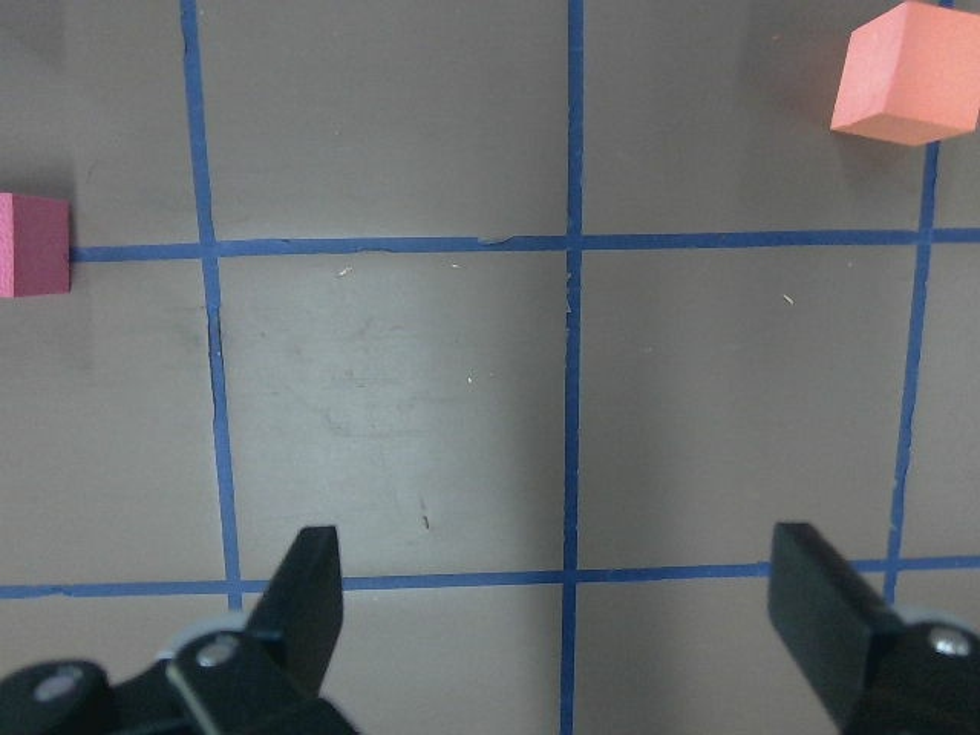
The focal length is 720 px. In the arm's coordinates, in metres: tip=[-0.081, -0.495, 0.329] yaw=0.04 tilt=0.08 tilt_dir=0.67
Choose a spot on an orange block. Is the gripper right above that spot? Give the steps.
Orange block: at (910, 83)
Where the gripper would land: (499, 344)
Error right in the image ~ 0.235 m
Error up in the image ~ 0.156 m
Image right, in the arm's axes = (cos(yaw), sin(yaw)) = (cos(0.04), sin(0.04)) = (0.999, 0.040)
Image up, in the arm's axes = (-sin(yaw), cos(yaw)) = (-0.040, 0.999)
Move = error right * image right + error up * image up = 0.235 * (0.999, 0.040) + 0.156 * (-0.040, 0.999) = (0.229, 0.165) m
Goal = tip + move = (-0.081, -0.495) + (0.229, 0.165) = (0.148, -0.330) m
Distance to move = sqrt(0.229**2 + 0.165**2) = 0.282 m
Lined up (within 0.02 m)? 0.282 >= 0.02, so no
